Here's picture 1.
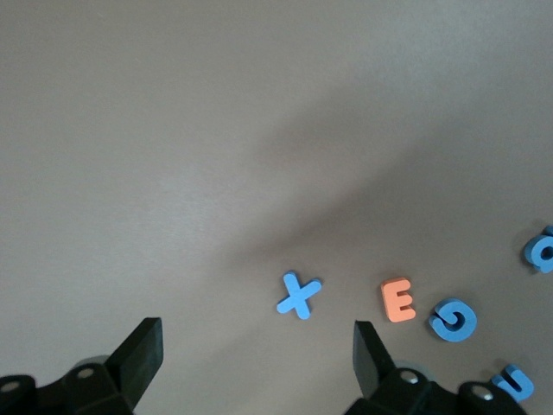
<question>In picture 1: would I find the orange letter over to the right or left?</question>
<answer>Right.</answer>
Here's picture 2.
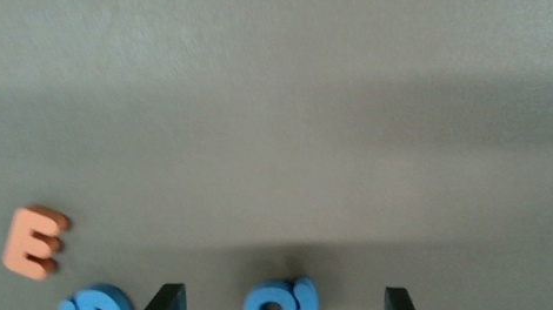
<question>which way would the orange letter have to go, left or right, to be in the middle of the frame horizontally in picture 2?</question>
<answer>Right.</answer>
